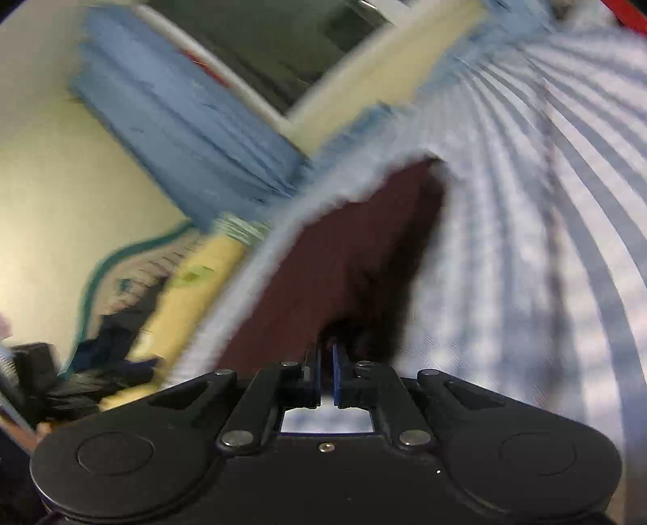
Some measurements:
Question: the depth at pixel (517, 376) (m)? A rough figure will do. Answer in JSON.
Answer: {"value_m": 0.12}

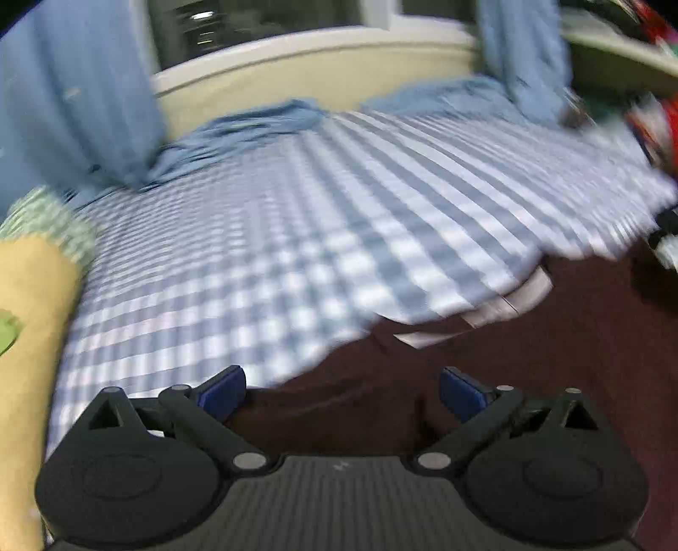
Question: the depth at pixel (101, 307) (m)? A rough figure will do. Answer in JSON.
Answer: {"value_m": 0.35}

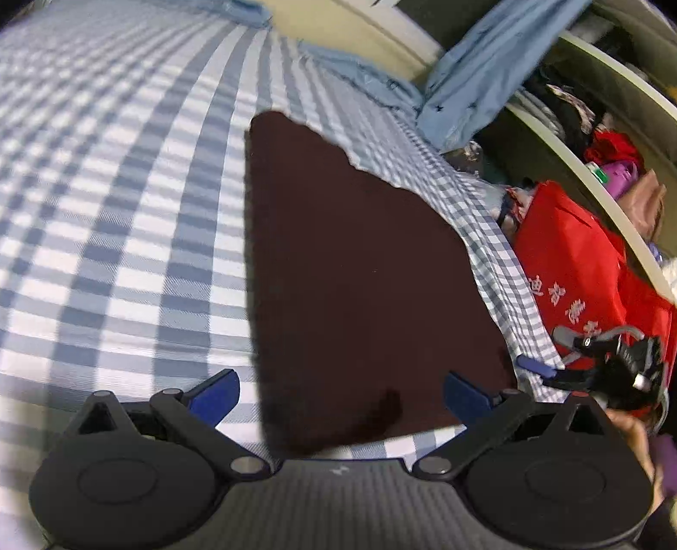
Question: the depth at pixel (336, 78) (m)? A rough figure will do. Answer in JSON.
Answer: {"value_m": 0.81}

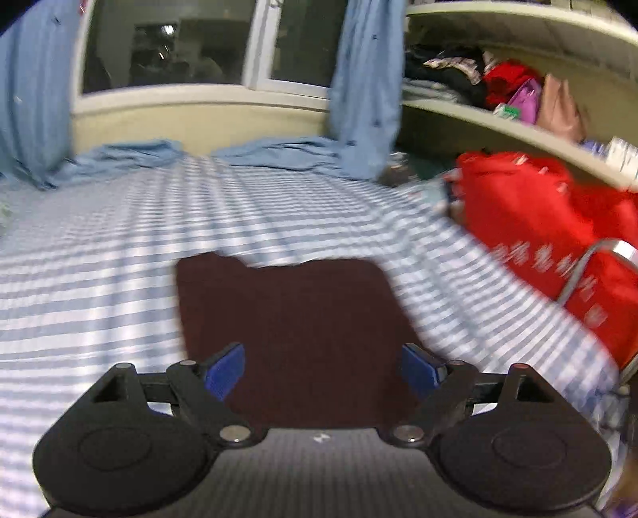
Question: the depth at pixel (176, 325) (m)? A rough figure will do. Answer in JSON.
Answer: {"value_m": 0.33}

